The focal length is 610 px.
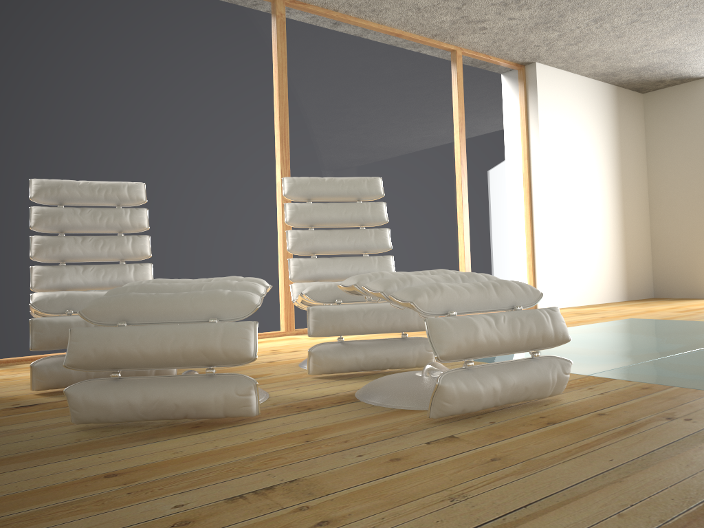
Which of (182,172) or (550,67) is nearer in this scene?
(182,172)

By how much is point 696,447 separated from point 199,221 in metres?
3.17

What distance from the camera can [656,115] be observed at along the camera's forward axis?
7.19 m

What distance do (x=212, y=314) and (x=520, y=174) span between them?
15.5 ft

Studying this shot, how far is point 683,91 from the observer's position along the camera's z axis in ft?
22.8

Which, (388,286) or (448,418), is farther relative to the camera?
(388,286)

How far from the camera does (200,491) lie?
1255 millimetres

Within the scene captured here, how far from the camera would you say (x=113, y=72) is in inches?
145

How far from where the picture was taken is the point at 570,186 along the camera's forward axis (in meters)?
6.30

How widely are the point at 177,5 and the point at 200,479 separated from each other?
343 centimetres

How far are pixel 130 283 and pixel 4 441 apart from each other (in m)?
0.70

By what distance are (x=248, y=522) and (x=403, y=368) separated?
1676 millimetres

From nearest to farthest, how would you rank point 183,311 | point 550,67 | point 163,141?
point 183,311, point 163,141, point 550,67

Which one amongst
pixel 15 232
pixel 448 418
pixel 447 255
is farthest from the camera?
pixel 447 255

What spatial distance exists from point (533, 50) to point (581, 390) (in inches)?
173

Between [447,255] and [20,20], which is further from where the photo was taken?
[447,255]

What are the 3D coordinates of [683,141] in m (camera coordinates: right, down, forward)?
(3.79, -1.19, 6.96)

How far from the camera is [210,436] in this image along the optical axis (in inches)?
66.1

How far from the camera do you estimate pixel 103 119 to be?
3632mm

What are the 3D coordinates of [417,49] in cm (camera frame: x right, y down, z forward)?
(57, -169, 526)

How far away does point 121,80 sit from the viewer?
3.71 metres

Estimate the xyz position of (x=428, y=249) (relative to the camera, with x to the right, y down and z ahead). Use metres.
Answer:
(0.66, 0.04, 5.22)

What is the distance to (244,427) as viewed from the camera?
1764 millimetres
